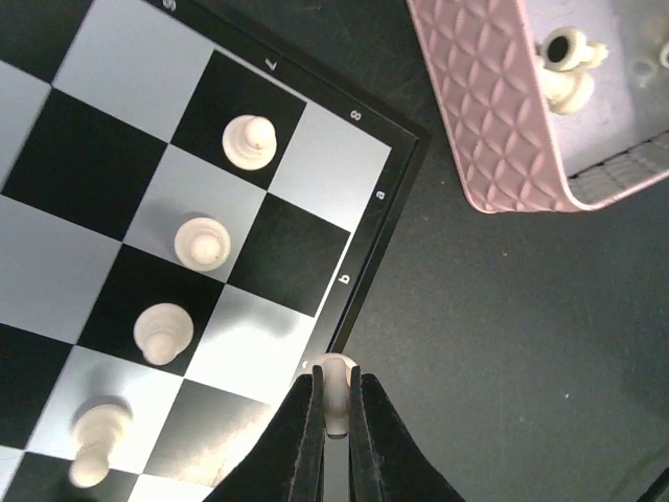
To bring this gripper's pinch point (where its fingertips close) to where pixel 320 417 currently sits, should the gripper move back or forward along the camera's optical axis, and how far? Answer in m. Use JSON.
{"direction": "back", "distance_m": 0.023}

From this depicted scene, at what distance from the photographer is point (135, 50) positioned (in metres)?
0.113

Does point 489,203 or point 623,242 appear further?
point 623,242

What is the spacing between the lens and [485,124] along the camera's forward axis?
146 millimetres

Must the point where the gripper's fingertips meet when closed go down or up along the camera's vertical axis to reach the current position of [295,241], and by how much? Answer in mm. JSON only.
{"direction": "up", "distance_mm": 37}

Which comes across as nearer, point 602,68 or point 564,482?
point 602,68

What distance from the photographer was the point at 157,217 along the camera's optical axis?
0.118 m

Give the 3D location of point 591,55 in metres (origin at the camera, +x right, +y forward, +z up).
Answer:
(0.108, 0.171, 0.084)

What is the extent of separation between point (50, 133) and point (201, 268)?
5.3 centimetres

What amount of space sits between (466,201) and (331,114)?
7.3 cm

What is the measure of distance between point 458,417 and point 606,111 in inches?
6.29

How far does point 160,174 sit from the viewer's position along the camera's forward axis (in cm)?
11.8

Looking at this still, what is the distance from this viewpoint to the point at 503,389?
190 millimetres

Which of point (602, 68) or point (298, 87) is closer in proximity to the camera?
point (298, 87)

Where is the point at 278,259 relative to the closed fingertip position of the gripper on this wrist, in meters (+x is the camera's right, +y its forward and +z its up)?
(-0.019, 0.036, 0.031)

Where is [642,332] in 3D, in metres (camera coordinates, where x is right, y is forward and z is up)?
(0.167, 0.221, -0.043)

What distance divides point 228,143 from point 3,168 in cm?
5.7

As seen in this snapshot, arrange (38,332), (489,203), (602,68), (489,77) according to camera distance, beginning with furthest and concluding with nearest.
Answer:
(602,68) > (489,203) > (489,77) > (38,332)

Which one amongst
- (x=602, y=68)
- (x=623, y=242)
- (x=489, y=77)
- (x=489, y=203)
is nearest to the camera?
(x=489, y=77)

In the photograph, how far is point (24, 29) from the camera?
104mm

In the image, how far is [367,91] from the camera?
0.139 meters

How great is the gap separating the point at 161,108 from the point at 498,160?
11.3 centimetres

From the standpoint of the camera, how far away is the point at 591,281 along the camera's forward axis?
204mm

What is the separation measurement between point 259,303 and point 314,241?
0.027 m

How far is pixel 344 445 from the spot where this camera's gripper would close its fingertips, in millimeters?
80

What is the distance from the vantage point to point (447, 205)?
0.171 m

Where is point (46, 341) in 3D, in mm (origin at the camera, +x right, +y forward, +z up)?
(-80, 112, -24)
